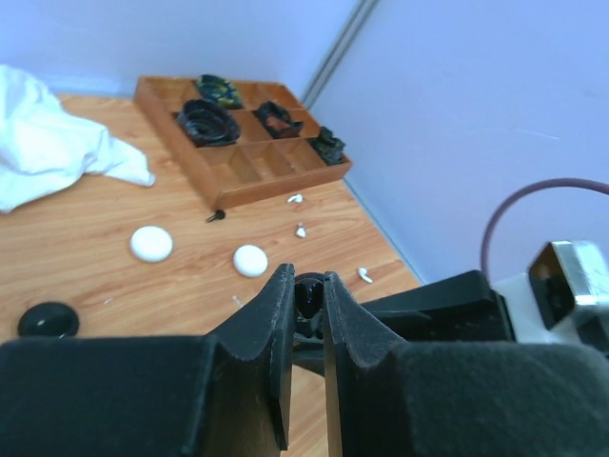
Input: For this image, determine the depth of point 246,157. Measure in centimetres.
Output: 61.9 cm
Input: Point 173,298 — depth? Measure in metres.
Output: 0.450 m
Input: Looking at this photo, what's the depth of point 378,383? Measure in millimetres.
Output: 41 mm
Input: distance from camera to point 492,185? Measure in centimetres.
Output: 70.1 cm
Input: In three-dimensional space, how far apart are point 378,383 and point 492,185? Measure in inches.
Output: 29.5 in
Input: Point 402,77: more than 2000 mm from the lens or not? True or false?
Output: false
